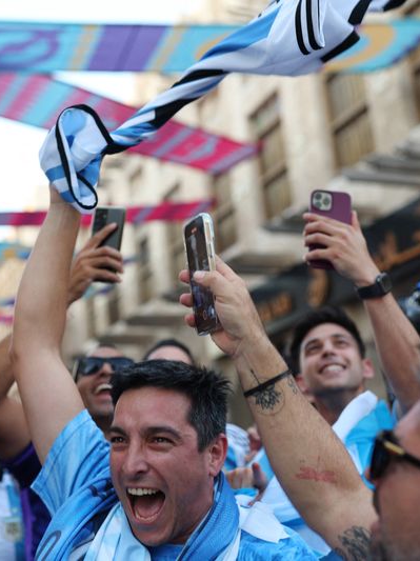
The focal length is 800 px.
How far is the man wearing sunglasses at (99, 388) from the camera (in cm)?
360.0
